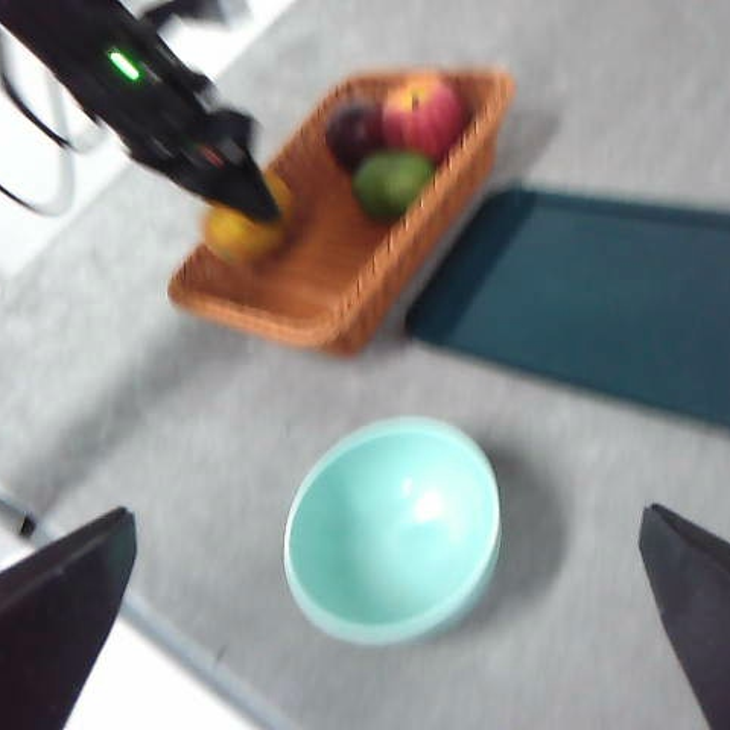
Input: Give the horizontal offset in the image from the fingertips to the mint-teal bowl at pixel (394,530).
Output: Right by 3 mm.
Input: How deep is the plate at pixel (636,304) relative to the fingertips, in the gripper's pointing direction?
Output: Around 322 mm.
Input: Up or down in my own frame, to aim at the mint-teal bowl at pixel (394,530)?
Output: Down.
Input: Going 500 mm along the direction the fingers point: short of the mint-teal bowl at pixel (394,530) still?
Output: No.
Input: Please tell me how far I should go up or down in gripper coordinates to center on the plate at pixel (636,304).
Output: Down by 53 mm.
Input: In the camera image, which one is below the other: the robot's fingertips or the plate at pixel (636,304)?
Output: The robot's fingertips.
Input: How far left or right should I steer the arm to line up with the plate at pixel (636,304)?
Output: Right by 160 mm.
